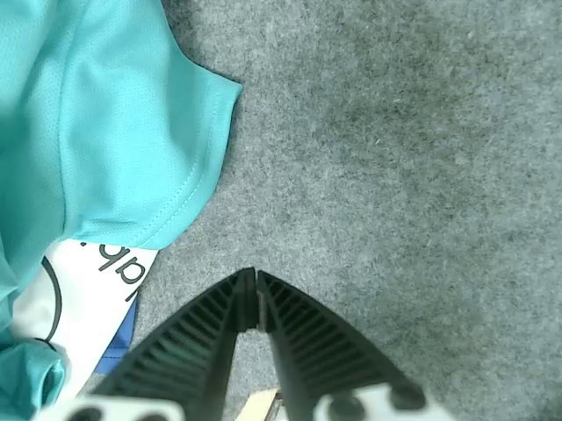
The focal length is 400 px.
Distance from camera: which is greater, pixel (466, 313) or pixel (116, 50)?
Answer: Pixel (466, 313).
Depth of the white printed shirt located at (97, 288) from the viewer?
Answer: 0.204 m.
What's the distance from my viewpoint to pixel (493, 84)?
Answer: 0.214 m.
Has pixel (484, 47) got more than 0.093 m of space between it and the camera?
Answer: Yes.
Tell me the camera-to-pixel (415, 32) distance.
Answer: 0.211 m.
